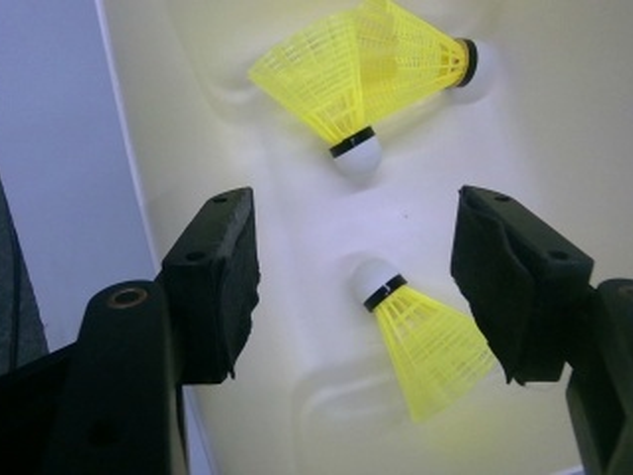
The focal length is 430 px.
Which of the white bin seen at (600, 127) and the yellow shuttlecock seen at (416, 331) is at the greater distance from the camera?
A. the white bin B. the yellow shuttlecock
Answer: A. the white bin
